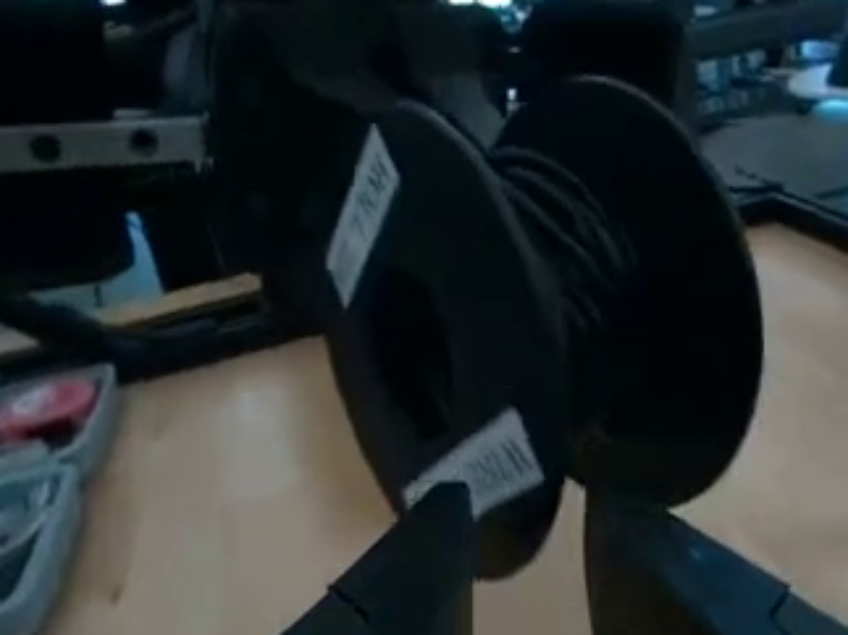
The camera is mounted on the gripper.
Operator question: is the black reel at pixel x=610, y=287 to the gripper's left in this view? No
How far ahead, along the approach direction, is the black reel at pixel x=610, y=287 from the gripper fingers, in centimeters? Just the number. 4
